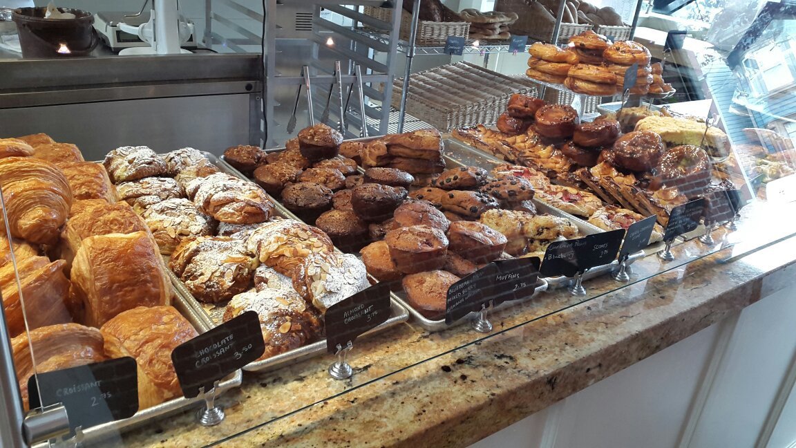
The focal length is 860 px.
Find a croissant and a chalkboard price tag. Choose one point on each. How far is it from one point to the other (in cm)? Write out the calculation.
Croissant: pixel (55, 350), depth ~ 91.6 cm
Chalkboard price tag: pixel (90, 391), depth ~ 91.1 cm
Difference in the image plane ~ 5.8 cm
Depth difference = 91.6 - 91.1 = 0.5 cm
Straight-line distance = sqrt(difference in the image plane**2 + depth difference**2) = sqrt(5.8**2 + 0.5**2) = 5.8 cm
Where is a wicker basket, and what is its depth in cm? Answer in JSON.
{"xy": [423, 27], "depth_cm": 255.3}
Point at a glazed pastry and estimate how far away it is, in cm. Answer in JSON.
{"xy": [117, 276], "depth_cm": 105.5}
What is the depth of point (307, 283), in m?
1.182
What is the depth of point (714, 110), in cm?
191.8
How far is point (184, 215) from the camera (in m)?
1.366
